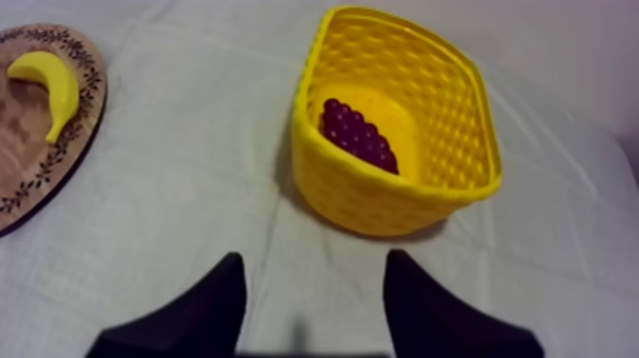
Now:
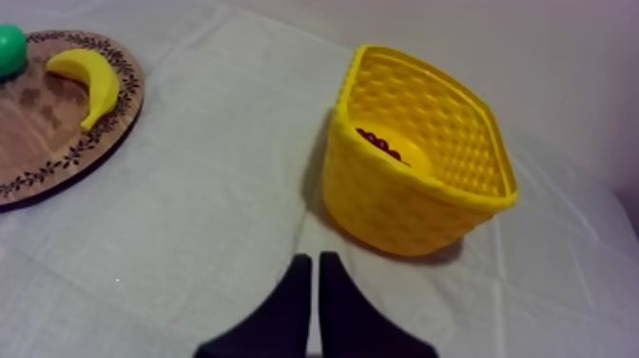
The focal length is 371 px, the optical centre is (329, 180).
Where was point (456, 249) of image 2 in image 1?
[441, 223]
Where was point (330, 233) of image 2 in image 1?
[305, 219]
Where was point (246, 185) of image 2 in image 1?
[217, 175]
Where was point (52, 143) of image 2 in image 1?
[23, 160]
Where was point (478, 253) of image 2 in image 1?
[465, 223]
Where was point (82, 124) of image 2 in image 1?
[47, 137]
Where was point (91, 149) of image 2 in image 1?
[60, 161]
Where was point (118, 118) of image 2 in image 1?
[82, 122]
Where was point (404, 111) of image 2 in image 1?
[384, 71]
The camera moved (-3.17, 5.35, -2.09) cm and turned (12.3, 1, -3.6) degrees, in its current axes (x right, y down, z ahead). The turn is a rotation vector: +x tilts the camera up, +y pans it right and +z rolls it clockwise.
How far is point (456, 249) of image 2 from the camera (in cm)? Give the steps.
Match in image 1: (441, 223)
Lens distortion: too large to triangulate
Estimated depth ~ 37.5 cm
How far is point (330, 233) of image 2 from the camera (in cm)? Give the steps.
Match in image 1: (305, 219)
Lens distortion: small
Without the rotation = (305, 219) rotated by (-12.3, -1, 3.6) degrees = (292, 301)
Parallax in y = 301 - 233 = 68 px
Pixels from centre = 301 - 180 = 121 px
Depth = (focal length * move down - pixels from centre * move ahead) / parallax = (371 * 5.35 - 121 * (-2.09)) / 68 = (1984.85 - (-252.89)) / 68 = 2237.74 / 68 = 32.9 cm
